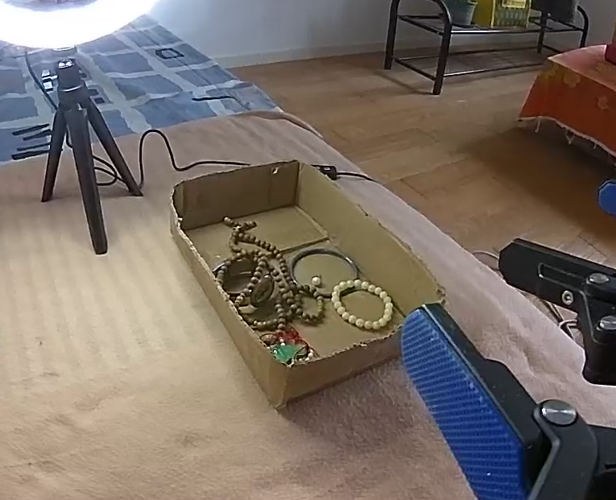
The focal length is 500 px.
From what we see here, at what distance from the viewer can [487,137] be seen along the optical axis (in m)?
1.64

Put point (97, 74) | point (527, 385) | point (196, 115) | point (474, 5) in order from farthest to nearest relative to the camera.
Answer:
point (474, 5), point (97, 74), point (196, 115), point (527, 385)

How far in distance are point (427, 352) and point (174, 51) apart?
3.864 ft

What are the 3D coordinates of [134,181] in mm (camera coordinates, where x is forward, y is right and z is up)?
(585, -215, 83)

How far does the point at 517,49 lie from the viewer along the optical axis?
2.70m

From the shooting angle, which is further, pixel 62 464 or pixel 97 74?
pixel 97 74

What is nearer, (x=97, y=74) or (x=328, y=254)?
(x=328, y=254)

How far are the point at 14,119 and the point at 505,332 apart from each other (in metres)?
0.83

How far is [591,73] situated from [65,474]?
5.942 feet

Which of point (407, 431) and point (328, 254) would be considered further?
point (328, 254)

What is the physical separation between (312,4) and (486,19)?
830 mm

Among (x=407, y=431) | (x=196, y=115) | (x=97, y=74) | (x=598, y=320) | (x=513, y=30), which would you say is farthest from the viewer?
(x=513, y=30)

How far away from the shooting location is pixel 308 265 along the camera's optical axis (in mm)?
523

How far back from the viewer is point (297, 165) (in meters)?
0.58

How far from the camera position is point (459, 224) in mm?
1215

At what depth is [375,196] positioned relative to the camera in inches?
26.07

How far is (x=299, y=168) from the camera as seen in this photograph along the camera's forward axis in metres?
0.58

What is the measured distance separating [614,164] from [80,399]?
69.62 inches

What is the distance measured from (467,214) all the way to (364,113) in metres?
0.62

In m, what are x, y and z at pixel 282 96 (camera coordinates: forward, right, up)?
(1.755, -0.085, 0.559)

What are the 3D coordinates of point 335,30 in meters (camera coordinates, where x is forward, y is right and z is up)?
(2.117, 0.156, 0.988)

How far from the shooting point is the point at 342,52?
7.273 feet

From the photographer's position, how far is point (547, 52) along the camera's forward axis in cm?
276.0
